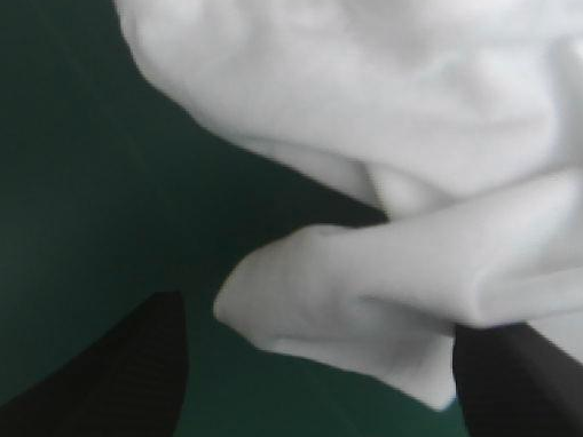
How far away from the viewer does pixel (x=207, y=155) sit? In centimetres, please. No need to be exact. Tell me briefly.
The estimated depth of pixel (x=207, y=155) from the camera is 13 cm.

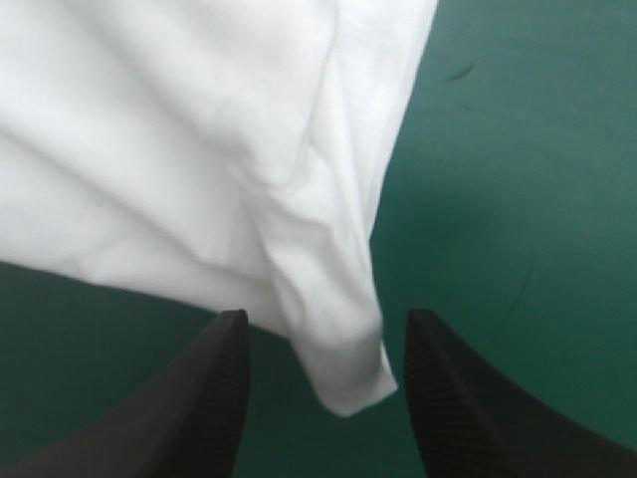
How far away from the viewer does pixel (x=539, y=391) sit? In centimetres, please. No need to be exact. Tell me briefly.
The estimated depth of pixel (x=539, y=391) from the camera is 17 cm.

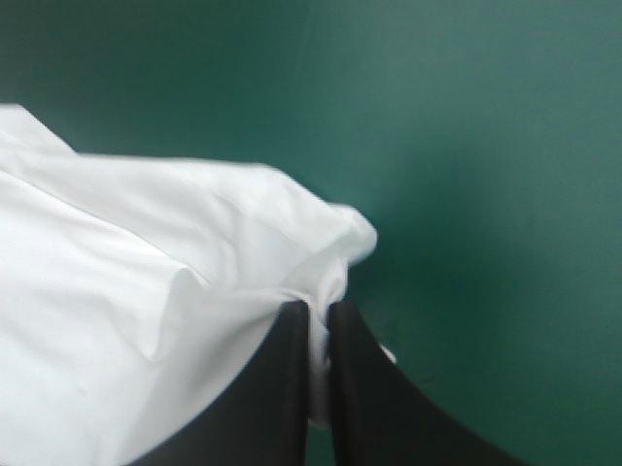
How far away from the viewer does pixel (x=504, y=317) sit? In centimetres, please. No need to be exact. Tell me briefly.
The estimated depth of pixel (x=504, y=317) from the camera is 19 cm.

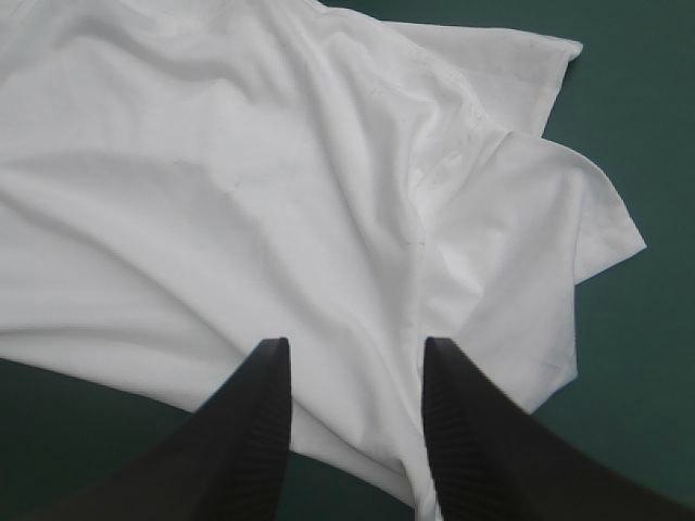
How far away from the viewer does pixel (x=438, y=479) sit? In centimetres, please. No need to be exact. Tell me briefly.
The estimated depth of pixel (x=438, y=479) from the camera is 11 cm.

